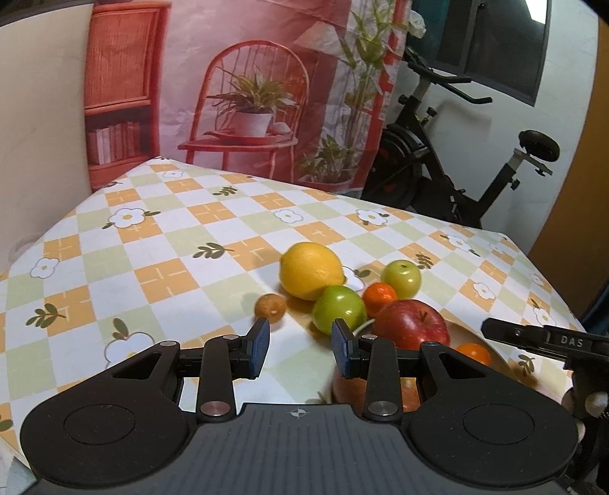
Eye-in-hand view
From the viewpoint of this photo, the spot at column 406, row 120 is 126.0 centimeters away.
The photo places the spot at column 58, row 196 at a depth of 63.3 centimeters.
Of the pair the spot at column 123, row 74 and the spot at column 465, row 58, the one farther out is the spot at column 465, row 58.
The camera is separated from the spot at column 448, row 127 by 133.5 centimeters.
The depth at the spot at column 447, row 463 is 3.8 centimeters.
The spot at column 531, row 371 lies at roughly 24.0 centimeters from the camera.
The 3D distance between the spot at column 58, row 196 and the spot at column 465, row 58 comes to 208.2 centimeters.
